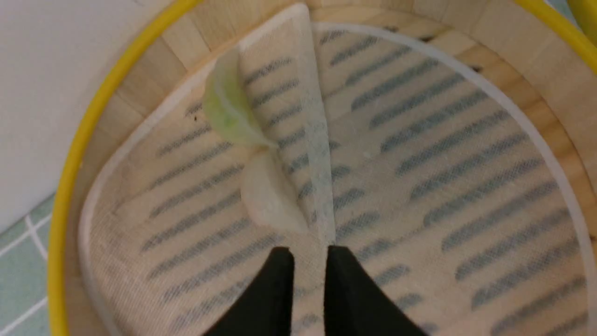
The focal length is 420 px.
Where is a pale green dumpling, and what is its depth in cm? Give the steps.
Pixel: (226, 105)
Endpoints: (206, 117), (248, 100)
Size in pixels = √((248 - 206)² + (117 - 100)²) = 45 px
Physical size ≈ 2.5 cm
Distance from the camera = focal length · physical size / size in pixels = 420 · 2.5 / 45 = 23.3 cm
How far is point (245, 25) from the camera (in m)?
0.235
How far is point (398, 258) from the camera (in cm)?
21.4
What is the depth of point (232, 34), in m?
0.236
